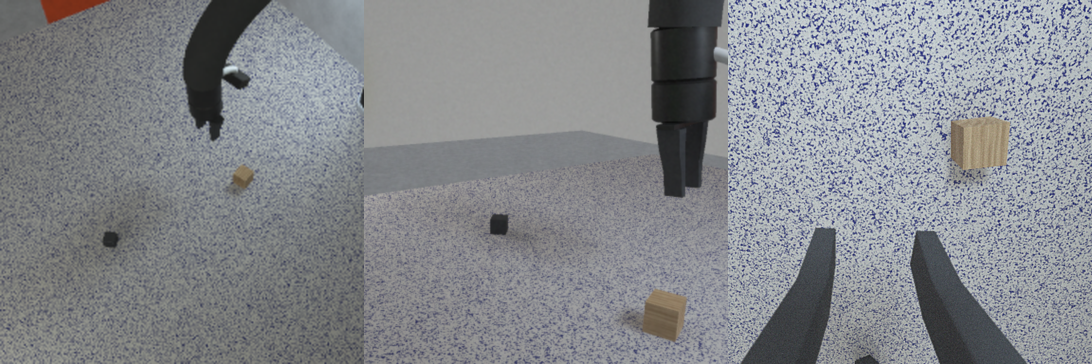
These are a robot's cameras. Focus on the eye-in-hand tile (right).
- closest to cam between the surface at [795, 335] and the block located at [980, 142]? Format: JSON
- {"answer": "surface at [795, 335]"}
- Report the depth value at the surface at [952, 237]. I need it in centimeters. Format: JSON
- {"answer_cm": 28.3}
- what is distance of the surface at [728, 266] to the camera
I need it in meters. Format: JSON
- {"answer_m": 0.260}
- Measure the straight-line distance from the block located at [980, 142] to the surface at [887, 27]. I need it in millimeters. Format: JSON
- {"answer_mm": 118}
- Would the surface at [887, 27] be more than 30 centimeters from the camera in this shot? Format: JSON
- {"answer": false}
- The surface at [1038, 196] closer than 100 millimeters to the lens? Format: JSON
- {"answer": false}
